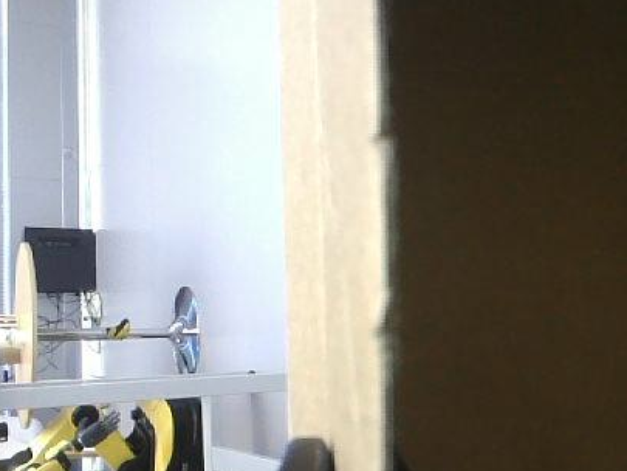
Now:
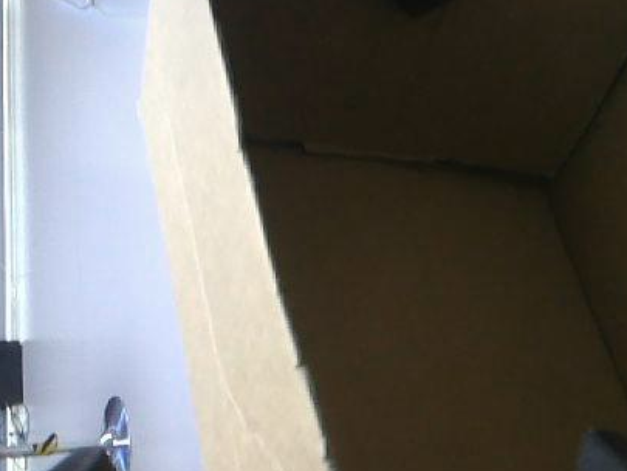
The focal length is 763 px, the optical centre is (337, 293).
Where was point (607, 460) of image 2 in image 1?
on the gripper
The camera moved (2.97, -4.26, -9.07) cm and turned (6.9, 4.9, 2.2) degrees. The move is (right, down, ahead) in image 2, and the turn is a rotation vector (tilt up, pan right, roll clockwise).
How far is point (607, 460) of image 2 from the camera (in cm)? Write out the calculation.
Match in image 1: it moves with the camera, so can't triangulate
Estimated depth ≈ 10.6 cm
